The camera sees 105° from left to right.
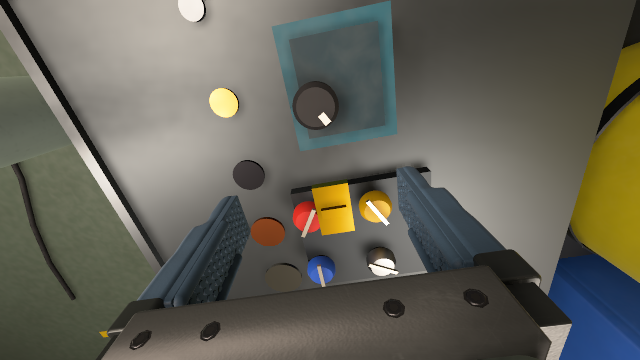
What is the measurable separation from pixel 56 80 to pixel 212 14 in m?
0.32

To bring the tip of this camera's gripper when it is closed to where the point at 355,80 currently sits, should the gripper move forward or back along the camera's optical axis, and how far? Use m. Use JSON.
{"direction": "forward", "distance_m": 0.205}

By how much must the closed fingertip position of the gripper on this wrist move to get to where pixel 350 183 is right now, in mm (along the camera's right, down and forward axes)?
(64, -6, 363)

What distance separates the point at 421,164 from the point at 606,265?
1.48 metres

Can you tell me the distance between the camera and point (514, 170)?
1.724 feet

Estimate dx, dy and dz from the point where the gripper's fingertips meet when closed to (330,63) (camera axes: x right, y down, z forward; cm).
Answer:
(1.5, -17.6, 19.5)

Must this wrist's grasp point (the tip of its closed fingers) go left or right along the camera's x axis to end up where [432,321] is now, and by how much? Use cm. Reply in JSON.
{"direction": "right", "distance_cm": 2.4}

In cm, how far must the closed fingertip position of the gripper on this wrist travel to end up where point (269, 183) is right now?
40.0

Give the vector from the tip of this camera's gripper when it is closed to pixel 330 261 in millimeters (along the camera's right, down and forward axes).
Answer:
(25, 175, 422)

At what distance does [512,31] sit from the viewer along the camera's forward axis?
0.42m

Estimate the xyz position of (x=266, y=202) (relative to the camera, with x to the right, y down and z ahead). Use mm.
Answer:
(-120, 51, 559)

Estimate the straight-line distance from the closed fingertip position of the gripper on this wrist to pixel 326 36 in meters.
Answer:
0.27

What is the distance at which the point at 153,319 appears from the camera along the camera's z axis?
65mm

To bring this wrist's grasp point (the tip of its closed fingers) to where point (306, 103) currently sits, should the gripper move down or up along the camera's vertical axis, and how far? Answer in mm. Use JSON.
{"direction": "up", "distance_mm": 119}

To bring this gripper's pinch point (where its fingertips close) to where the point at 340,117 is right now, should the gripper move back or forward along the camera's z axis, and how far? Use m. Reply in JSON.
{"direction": "forward", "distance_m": 0.227}

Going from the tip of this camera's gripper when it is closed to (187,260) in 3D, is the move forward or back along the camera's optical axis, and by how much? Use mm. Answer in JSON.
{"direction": "back", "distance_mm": 53}

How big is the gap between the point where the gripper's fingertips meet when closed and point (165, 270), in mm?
85

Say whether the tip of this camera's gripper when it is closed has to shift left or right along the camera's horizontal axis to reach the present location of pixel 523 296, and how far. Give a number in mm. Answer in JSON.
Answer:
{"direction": "right", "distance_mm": 52}

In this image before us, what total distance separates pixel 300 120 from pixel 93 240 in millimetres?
1997

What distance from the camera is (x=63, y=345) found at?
2.12 metres
